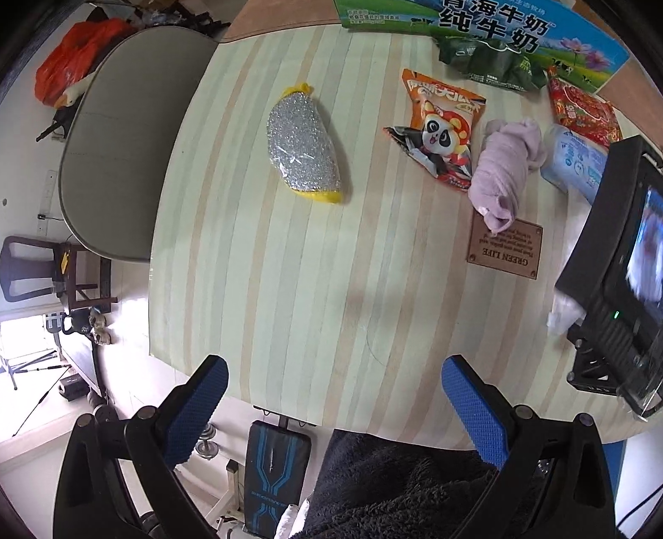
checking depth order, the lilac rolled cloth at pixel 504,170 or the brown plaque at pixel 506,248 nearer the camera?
The lilac rolled cloth is closest.
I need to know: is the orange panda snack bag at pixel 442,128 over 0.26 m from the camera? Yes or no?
No
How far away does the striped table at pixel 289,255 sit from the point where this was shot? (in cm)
About 22.6 cm.
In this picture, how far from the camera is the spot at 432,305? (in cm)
It's roughly 19.8 cm from the lens.
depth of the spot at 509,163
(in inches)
It's about 5.8 in away.
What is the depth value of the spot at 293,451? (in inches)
It's about 36.1 in away.
